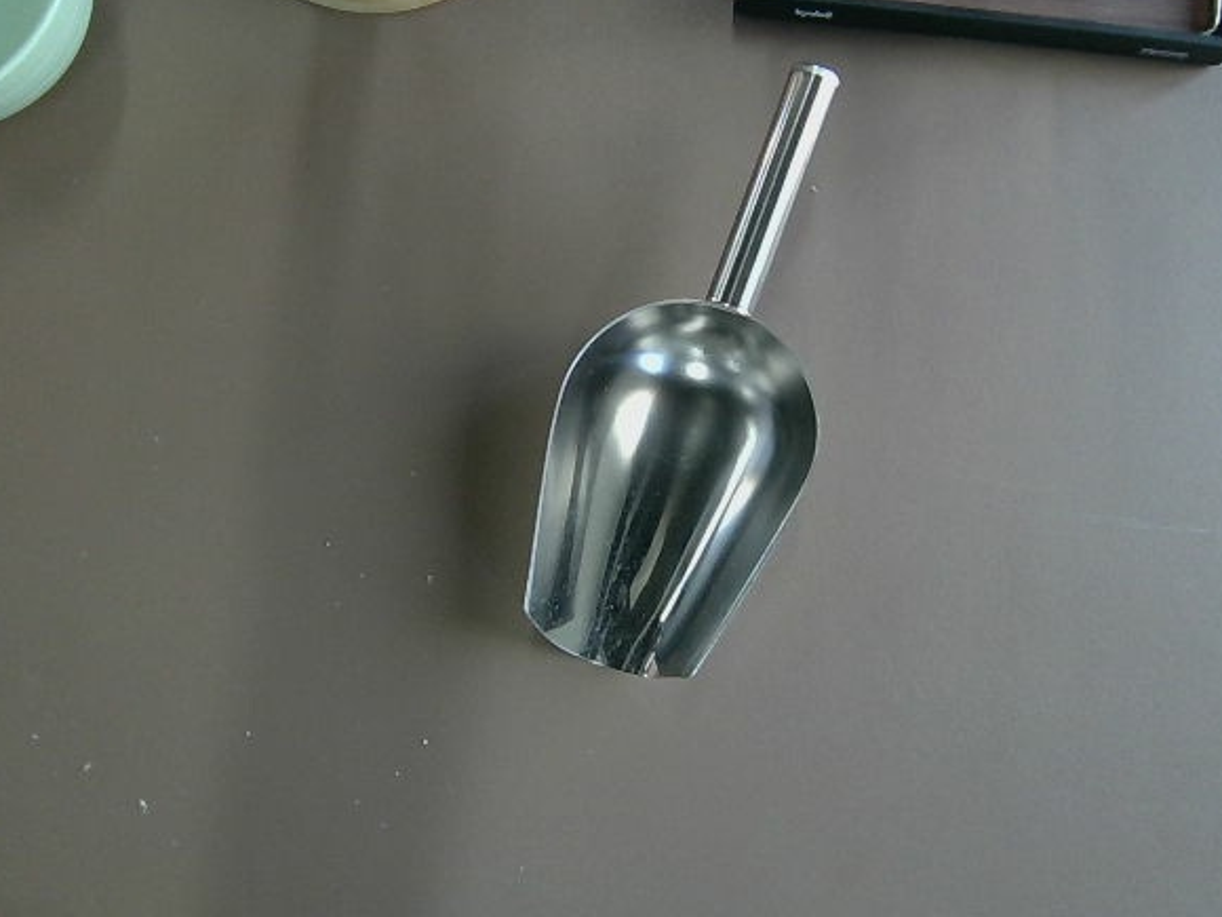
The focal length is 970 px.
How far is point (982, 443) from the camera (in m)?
0.395
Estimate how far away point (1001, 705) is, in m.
0.383
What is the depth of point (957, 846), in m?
0.378
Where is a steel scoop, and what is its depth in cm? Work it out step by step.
Pixel: (685, 431)
Endpoints: (619, 670), (760, 153)
Span in the image = sqrt((760 - 619)^2 + (670 - 153)^2) = 536 px
True span: about 20.2 cm
Depth = focal length * true span / span in the image = 970 * 20.2 / 536 = 36.6 cm
